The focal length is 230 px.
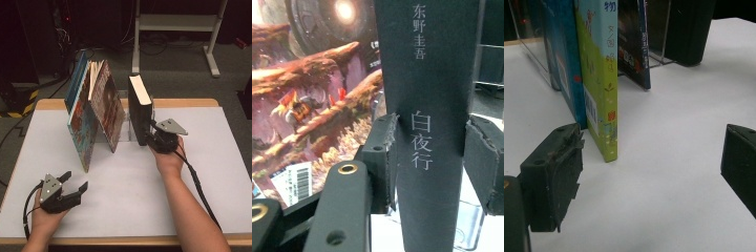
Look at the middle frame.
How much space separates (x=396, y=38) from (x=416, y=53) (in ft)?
0.033

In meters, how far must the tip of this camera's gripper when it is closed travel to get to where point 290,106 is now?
0.117

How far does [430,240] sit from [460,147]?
8.7cm

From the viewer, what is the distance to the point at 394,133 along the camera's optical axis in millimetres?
91

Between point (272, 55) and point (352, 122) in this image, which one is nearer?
point (272, 55)

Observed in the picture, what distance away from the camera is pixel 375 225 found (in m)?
0.206

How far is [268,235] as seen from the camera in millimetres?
53

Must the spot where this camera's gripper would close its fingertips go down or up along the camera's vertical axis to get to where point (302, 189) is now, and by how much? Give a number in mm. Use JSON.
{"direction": "down", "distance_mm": 46}

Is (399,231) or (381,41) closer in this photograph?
(381,41)

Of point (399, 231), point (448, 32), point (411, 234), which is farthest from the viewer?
point (399, 231)

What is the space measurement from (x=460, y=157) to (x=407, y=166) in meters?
0.030

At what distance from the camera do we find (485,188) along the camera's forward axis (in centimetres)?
7.6

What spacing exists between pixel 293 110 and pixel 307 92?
0.018 m

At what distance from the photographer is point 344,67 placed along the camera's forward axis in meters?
0.209

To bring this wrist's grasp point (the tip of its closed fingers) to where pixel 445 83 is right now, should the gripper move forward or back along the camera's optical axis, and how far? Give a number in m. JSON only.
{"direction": "back", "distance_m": 0.022}

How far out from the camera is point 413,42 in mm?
86

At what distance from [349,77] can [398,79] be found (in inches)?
4.89

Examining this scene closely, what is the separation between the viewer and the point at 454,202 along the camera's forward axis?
4.96 inches

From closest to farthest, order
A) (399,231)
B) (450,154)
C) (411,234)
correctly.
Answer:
(450,154)
(411,234)
(399,231)

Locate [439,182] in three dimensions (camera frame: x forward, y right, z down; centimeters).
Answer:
(11.7, 3.3, 3.0)

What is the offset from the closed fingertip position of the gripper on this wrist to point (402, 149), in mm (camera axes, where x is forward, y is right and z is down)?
(10, -13, 6)

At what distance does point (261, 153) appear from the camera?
173mm

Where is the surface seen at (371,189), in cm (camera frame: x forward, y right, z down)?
(7.4, -0.2, 2.0)

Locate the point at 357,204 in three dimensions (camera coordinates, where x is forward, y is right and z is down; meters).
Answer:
(0.057, -0.005, 0.019)

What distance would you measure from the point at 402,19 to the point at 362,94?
0.474 feet

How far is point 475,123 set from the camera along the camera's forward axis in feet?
0.296

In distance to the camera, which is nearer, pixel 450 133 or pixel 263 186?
pixel 450 133
